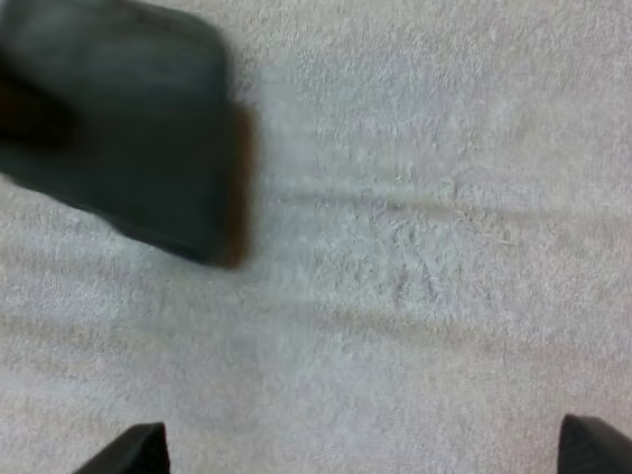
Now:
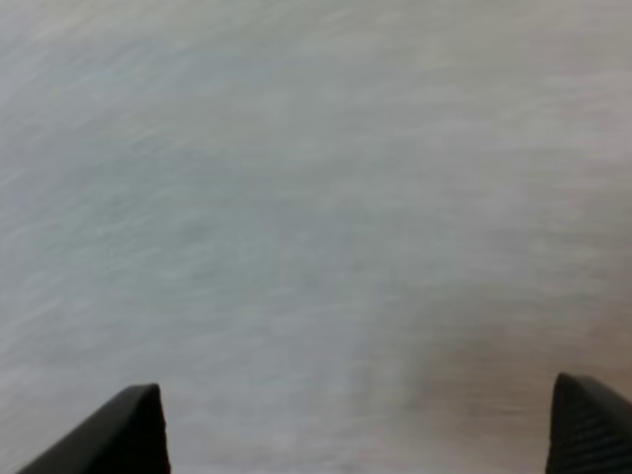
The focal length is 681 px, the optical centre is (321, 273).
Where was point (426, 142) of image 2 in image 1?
out of view
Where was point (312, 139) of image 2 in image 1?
out of view
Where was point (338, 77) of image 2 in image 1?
out of view
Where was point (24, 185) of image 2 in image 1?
out of view
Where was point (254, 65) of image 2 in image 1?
out of view
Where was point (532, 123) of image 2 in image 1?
out of view
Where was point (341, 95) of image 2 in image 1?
out of view
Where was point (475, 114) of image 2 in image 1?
out of view
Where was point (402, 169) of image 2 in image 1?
out of view
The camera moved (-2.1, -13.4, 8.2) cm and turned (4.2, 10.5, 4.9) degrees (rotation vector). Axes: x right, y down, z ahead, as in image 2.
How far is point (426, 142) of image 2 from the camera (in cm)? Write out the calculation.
Match in image 1: out of view, so can't triangulate
Depth ≈ 30.7 cm
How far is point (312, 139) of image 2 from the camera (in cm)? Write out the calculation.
Match in image 1: out of view, so can't triangulate
Depth ≈ 31.9 cm
